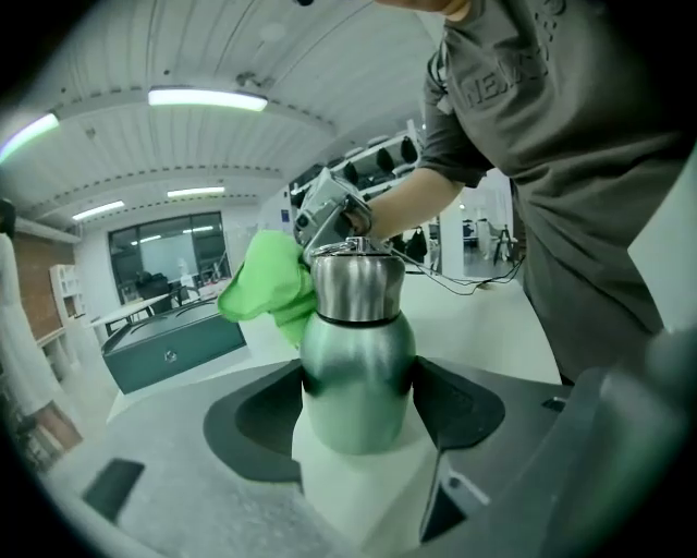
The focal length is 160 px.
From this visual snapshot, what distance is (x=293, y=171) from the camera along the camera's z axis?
312.0 cm

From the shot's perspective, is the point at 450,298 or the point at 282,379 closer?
the point at 282,379

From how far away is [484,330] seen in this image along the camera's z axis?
0.696ft

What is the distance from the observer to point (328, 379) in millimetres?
86

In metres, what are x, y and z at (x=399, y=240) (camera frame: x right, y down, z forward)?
(0.460, -0.413, 1.678)

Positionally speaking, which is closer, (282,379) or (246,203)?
(282,379)

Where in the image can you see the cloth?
[267, 288]

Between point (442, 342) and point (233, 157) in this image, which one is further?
point (233, 157)

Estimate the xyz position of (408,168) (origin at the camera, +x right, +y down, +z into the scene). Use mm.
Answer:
(541, -1128, 1441)

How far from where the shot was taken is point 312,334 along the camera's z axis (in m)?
0.09

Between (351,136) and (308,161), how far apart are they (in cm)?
103.0

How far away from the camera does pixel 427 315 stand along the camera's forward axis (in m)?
0.29

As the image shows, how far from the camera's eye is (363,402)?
0.09 m

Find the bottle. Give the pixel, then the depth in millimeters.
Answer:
(358, 349), 84 millimeters

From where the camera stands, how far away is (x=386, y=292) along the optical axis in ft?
0.28

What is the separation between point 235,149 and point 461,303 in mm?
3747

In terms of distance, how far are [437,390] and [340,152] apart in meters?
3.63

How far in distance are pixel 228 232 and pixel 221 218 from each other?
1.717 feet

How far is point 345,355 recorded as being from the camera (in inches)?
3.33
